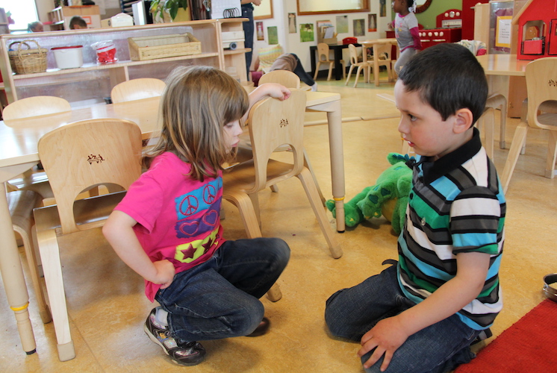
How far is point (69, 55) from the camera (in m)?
3.078
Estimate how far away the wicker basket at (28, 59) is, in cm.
296.9
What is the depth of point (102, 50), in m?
3.256
